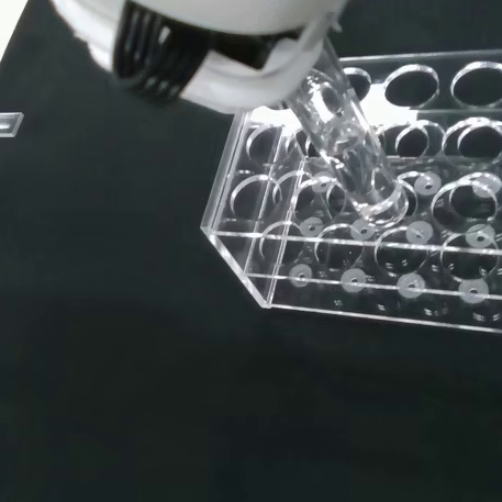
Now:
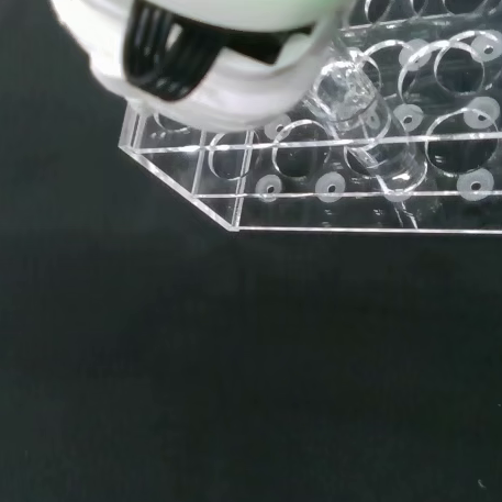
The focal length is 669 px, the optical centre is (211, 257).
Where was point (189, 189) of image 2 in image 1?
[242, 268]
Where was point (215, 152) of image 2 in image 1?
[265, 239]
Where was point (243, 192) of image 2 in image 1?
[278, 274]
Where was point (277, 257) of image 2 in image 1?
[303, 334]
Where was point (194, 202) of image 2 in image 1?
[243, 280]
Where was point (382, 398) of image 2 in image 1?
[394, 460]
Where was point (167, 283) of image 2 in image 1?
[202, 349]
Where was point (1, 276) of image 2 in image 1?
[42, 330]
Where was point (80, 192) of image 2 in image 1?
[122, 262]
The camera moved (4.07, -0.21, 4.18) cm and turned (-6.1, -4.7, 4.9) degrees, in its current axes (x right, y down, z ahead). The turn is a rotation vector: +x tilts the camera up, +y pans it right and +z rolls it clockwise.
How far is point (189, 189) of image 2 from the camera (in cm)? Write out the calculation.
Match in image 1: (242, 268)
Lens distortion: small
Without the rotation = (242, 268) rotated by (6.1, 4.7, -4.9) degrees = (295, 191)
Shift in x = 295 − 189 = 106 px
Pixels from centre = 295 − 211 = 84 px
Depth = (focal length × move right − pixels from centre × move ahead) ÷ shift = (669 × 4.07 − 84 × 4.18) ÷ 106 = (2722.83 − 351.12) ÷ 106 = 2371.71 ÷ 106 = 22.4 cm
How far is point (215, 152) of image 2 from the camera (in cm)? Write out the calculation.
Match in image 1: (265, 239)
Lens distortion: small
Without the rotation = (265, 239) rotated by (6.1, 4.7, -4.9) degrees = (317, 160)
Shift in x = 317 − 215 = 102 px
Pixels from centre = 317 − 211 = 106 px
Depth = (focal length × move right − pixels from centre × move ahead) ÷ shift = (669 × 4.07 − 106 × 4.18) ÷ 102 = (2722.83 − 443.08) ÷ 102 = 2279.75 ÷ 102 = 22.4 cm
